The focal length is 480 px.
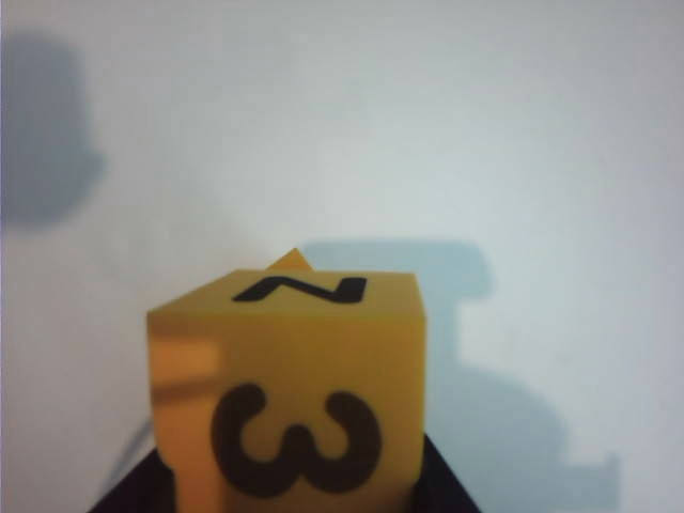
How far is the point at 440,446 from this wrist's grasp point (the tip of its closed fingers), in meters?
0.115

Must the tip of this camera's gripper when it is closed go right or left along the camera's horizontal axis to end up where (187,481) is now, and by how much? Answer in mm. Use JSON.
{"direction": "left", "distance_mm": 19}

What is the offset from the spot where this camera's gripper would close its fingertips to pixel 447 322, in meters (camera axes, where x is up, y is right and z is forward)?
(0.009, 0.051, 0.110)

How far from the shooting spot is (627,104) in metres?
0.230

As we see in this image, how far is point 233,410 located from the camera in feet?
0.283

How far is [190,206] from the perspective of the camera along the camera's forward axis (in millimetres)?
218

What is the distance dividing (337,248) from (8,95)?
0.174 metres

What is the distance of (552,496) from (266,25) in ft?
0.800

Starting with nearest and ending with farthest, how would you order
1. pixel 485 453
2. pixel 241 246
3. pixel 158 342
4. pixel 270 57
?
pixel 158 342 → pixel 485 453 → pixel 241 246 → pixel 270 57

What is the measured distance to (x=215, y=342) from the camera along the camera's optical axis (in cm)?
8.6

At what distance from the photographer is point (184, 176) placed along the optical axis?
8.72 inches

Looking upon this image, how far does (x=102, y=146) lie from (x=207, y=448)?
18.5cm

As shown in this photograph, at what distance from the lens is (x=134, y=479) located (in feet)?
0.265

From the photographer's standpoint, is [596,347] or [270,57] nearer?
[596,347]

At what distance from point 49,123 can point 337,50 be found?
139 millimetres

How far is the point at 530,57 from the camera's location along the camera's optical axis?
0.773 feet

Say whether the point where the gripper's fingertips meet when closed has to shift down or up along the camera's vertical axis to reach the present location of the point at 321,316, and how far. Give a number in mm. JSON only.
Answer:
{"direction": "up", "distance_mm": 26}

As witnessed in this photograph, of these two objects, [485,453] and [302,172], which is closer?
[485,453]

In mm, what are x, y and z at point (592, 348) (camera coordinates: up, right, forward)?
(-39, 101, 203)

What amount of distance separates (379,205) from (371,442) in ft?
0.474

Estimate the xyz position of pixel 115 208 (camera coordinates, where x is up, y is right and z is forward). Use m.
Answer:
(0.021, -0.104, 0.218)

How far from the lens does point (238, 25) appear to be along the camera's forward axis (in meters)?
0.240

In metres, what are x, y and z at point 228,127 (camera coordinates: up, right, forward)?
(0.059, -0.056, 0.227)

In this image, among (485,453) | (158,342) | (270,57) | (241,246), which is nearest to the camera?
(158,342)

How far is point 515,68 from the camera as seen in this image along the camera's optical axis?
234mm

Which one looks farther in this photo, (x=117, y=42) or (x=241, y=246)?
(x=117, y=42)

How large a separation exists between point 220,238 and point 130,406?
7.8cm
